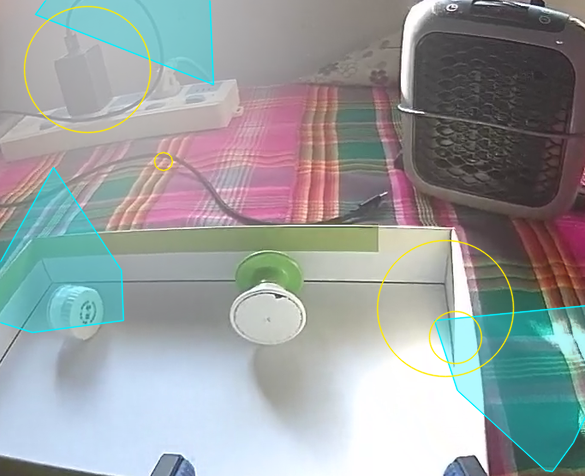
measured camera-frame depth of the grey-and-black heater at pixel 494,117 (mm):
284
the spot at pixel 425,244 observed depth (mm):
255
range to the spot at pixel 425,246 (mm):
256
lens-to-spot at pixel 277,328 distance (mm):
238
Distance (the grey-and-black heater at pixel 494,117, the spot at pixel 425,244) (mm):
94
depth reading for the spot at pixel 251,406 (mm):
216
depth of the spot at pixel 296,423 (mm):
206
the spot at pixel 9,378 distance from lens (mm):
241
